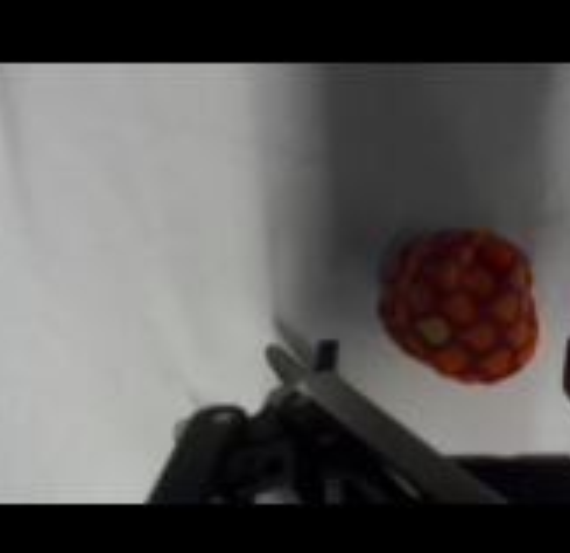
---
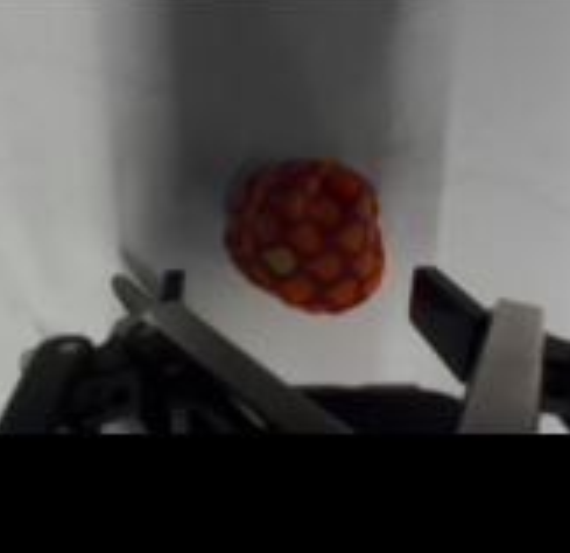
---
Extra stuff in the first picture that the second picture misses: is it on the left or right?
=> Left.
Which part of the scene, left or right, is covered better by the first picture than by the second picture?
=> Left.
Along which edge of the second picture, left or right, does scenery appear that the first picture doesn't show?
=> Right.
